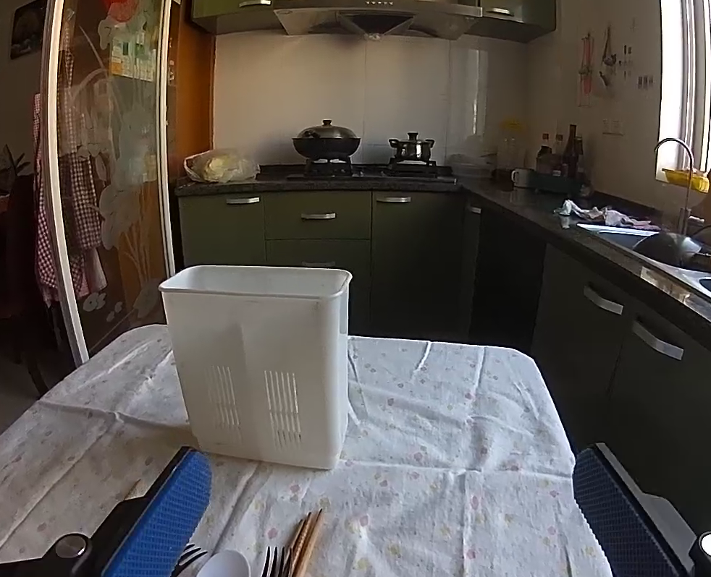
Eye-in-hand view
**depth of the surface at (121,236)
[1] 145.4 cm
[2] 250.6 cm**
[1] 145.4 cm

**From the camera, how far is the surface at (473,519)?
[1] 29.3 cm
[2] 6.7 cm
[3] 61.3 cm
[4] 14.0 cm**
[1] 29.3 cm

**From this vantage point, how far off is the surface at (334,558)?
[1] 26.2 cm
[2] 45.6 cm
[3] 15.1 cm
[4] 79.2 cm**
[1] 26.2 cm

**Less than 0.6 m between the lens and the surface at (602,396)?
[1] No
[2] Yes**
[1] No

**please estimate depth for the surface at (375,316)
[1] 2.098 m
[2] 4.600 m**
[1] 2.098 m

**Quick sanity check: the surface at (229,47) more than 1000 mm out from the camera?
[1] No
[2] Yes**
[2] Yes

